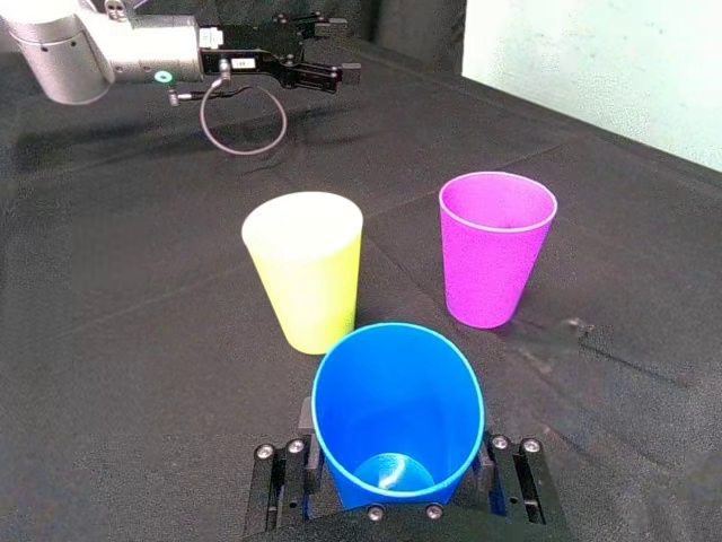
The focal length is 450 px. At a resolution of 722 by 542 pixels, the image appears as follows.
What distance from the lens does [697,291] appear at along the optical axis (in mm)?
300

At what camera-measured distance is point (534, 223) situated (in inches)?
10.37

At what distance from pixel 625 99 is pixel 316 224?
0.712 metres

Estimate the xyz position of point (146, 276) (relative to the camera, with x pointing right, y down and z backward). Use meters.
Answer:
(-0.167, -0.002, -0.336)

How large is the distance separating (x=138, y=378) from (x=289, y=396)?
93 mm

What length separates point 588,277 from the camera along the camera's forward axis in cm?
31.5

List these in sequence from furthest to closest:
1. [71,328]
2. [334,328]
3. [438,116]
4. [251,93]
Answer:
[251,93]
[438,116]
[71,328]
[334,328]

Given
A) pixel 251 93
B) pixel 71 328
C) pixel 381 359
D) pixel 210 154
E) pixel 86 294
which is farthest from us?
pixel 251 93

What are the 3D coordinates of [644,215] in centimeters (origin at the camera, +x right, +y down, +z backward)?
(23.5, -5.3, -37.1)

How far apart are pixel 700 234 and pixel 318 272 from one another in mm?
317

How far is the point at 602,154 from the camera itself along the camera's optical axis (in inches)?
18.05

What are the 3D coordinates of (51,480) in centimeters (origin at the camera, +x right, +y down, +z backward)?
(-15.5, 10.0, -21.7)

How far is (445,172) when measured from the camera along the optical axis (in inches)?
17.38

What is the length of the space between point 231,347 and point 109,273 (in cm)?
13.6

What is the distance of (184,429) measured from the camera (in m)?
0.236

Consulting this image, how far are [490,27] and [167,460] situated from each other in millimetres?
1002

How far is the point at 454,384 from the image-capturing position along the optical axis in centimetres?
17.2

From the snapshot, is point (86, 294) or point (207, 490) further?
point (86, 294)

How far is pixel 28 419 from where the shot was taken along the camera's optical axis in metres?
0.244

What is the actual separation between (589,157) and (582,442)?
0.332m

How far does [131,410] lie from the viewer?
0.246 m

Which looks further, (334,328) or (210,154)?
(210,154)
